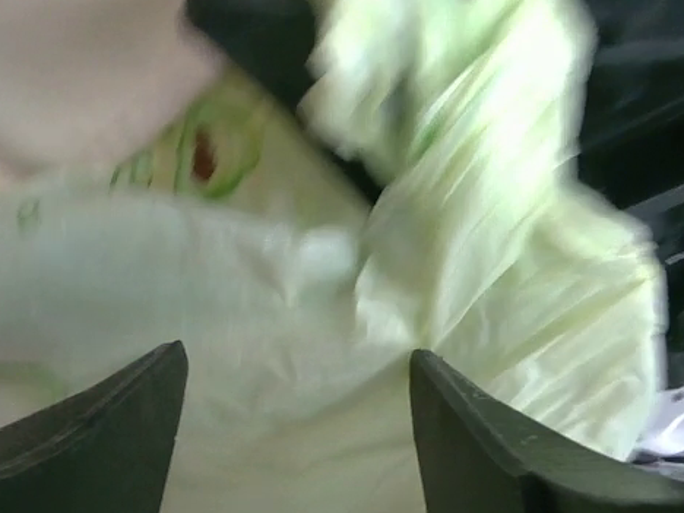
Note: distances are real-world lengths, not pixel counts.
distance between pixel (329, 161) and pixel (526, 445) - 0.081 meters
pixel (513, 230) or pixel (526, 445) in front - Pixel (526, 445)
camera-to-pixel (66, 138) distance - 0.217 meters
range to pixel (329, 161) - 0.140 meters
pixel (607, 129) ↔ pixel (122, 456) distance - 0.126 meters
